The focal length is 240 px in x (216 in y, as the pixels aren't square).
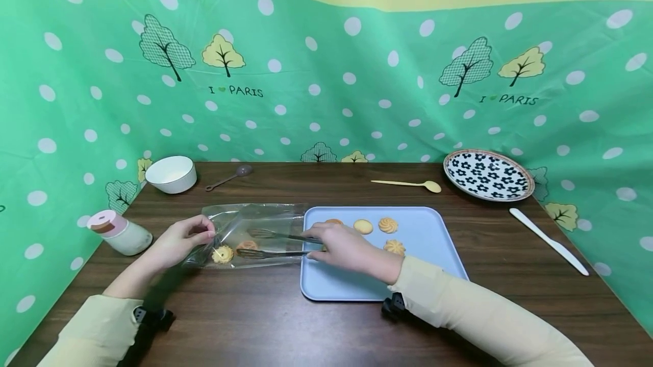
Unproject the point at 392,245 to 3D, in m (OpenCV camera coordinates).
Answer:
(0.152, 0.138, 0.483)

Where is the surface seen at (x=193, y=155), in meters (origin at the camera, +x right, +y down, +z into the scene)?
(-0.361, -0.093, 0.688)

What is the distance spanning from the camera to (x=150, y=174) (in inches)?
23.08

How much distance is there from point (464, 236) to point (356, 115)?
379 millimetres

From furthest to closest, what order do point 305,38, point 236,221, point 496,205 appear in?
point 496,205, point 236,221, point 305,38

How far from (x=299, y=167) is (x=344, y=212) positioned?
8.71 inches

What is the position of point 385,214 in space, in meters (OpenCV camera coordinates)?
(0.153, 0.077, 0.541)

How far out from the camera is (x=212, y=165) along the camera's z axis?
69.6 cm

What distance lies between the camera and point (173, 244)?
15.59 inches

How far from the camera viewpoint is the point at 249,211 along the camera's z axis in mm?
526

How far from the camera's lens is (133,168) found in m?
0.60

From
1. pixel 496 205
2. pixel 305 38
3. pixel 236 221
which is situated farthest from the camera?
pixel 496 205

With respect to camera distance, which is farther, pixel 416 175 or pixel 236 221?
pixel 416 175

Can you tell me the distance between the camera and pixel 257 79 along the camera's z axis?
0.49 meters

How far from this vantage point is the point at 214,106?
546mm

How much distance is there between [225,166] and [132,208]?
0.25m

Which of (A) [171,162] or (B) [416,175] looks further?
(B) [416,175]

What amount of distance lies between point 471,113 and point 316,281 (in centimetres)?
55.0

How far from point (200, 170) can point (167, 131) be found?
13.6cm

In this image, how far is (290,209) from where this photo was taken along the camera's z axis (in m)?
0.54

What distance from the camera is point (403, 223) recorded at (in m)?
0.52

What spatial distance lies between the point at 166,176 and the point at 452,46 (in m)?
0.69
